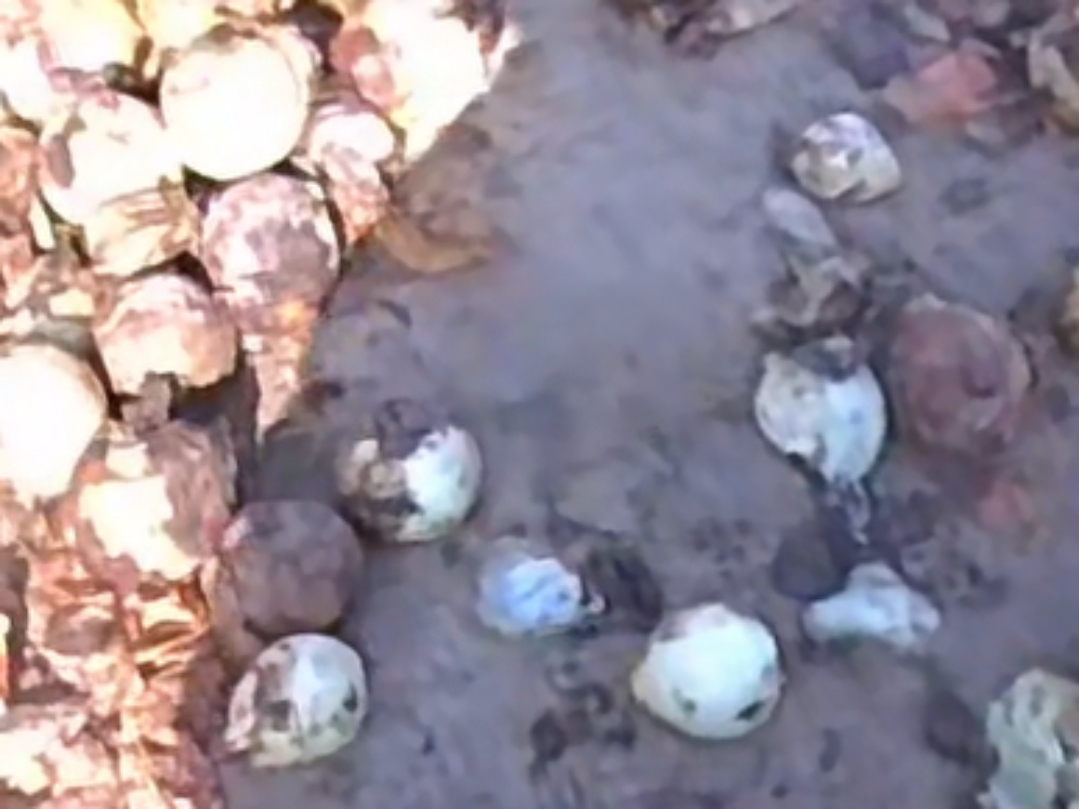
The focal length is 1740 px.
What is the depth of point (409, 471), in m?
0.65
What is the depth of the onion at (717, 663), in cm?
62.2
